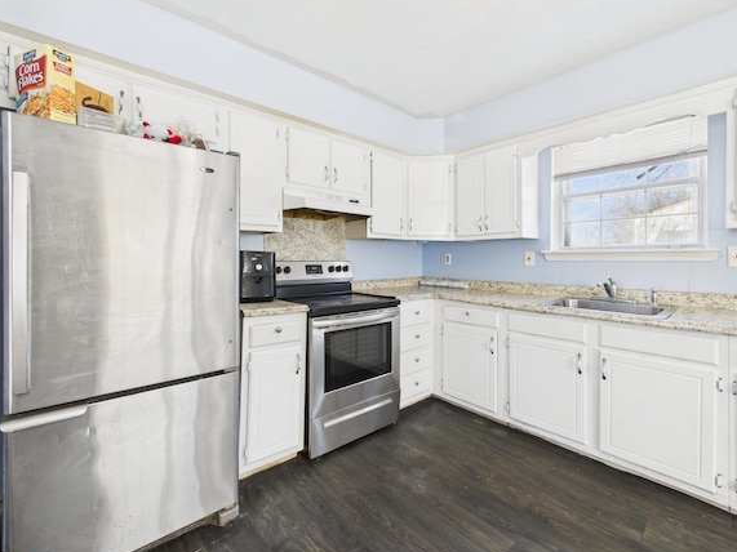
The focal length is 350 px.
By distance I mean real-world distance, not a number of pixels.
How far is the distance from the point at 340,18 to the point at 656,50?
2.00 metres

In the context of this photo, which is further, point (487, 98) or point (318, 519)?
point (487, 98)

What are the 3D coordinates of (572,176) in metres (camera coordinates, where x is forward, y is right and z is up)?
(2.85, 1.64, 0.80)

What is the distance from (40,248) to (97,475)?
0.85m

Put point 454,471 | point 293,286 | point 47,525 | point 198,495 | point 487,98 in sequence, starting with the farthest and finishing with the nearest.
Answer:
point 487,98 > point 293,286 > point 454,471 > point 198,495 > point 47,525

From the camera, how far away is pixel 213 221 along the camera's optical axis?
1560 millimetres

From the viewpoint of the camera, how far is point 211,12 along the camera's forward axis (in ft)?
6.72

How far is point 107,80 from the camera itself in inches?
71.0

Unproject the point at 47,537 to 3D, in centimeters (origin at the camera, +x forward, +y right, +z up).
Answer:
(121, -112, -91)

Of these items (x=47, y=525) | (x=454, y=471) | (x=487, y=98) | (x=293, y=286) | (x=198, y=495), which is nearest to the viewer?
(x=47, y=525)

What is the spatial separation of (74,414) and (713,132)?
354 cm

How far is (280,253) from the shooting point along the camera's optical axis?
272 centimetres

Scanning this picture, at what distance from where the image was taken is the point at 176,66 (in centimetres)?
208

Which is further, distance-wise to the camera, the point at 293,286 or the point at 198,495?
the point at 293,286

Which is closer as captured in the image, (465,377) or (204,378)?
(204,378)

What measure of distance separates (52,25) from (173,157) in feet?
3.44

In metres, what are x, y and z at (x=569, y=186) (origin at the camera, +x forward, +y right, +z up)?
(2.88, 1.63, 0.73)

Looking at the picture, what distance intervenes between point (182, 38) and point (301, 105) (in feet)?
2.69

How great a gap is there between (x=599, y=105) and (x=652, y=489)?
2.43m

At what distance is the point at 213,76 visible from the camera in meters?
2.22

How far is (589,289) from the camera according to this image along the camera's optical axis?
8.70ft

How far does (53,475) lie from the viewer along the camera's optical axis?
1.21 m

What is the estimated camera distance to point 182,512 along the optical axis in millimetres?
1499
